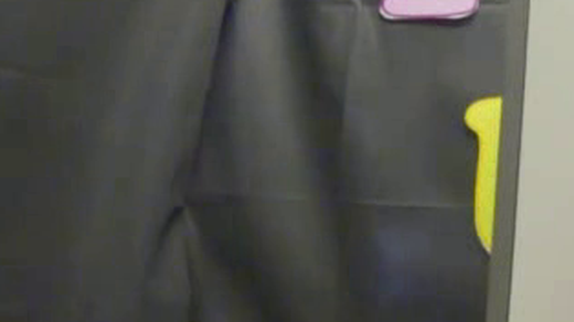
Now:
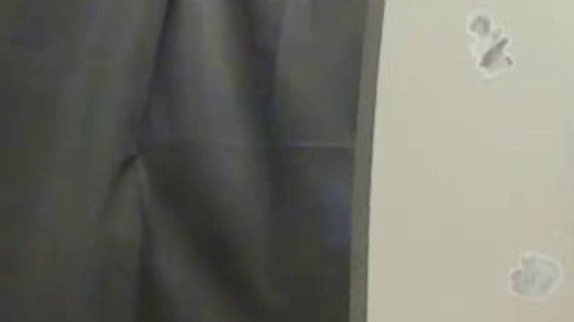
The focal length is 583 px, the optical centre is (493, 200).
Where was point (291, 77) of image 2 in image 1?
[361, 123]
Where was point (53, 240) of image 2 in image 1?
[89, 298]
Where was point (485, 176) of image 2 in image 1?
out of view
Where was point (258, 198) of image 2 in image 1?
[323, 257]
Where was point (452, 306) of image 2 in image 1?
out of view
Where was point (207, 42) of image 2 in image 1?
[264, 82]
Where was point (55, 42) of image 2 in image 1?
[93, 76]
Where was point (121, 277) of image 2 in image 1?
out of view
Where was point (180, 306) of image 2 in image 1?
out of view
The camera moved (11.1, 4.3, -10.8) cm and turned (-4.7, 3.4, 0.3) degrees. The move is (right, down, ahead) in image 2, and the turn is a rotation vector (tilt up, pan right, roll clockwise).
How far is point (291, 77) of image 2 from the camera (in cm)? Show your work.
In image 1: (361, 123)
Lens distortion: too large to triangulate
Estimated depth ≈ 116.8 cm
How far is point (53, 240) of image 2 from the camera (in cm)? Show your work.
In image 1: (89, 298)
Lens distortion: too large to triangulate
Estimated depth ≈ 92.8 cm
